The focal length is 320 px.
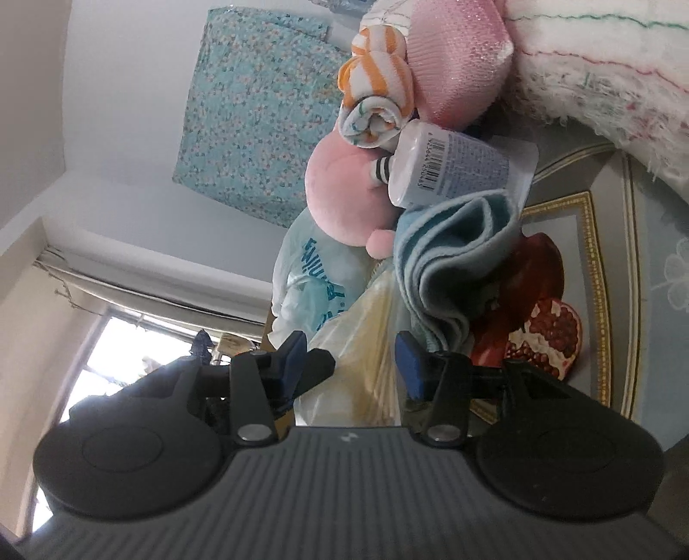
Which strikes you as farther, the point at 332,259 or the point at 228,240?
the point at 228,240

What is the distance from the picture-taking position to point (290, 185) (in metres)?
2.050

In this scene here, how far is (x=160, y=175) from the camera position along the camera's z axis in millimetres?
2023

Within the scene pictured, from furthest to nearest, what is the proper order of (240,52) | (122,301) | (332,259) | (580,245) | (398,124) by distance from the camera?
(122,301) → (240,52) → (332,259) → (398,124) → (580,245)

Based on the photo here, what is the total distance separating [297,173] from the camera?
1.991 meters

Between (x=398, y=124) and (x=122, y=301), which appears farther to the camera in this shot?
(x=122, y=301)

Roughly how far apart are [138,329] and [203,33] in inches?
115.23

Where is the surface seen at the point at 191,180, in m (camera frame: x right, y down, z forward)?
(-1.123, -0.619, 2.048)

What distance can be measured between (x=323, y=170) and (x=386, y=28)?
0.377 ft

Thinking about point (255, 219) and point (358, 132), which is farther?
point (255, 219)

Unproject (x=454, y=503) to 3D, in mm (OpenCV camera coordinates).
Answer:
(16, 37, 38)

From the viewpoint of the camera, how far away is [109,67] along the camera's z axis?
1432mm

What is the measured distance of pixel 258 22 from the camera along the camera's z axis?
4.420ft

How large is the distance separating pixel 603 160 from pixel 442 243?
85 mm

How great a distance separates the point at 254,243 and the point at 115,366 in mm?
2202

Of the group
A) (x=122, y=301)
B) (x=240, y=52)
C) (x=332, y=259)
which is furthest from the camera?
(x=122, y=301)

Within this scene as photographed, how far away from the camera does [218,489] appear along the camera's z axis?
40mm

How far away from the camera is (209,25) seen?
4.377ft

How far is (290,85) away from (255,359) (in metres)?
1.889

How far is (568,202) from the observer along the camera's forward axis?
11.9cm

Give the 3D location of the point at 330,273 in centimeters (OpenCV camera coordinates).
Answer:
(-1.6, 0.6, 29.1)

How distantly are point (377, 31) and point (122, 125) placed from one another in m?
2.456

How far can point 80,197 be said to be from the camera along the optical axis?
1763 mm
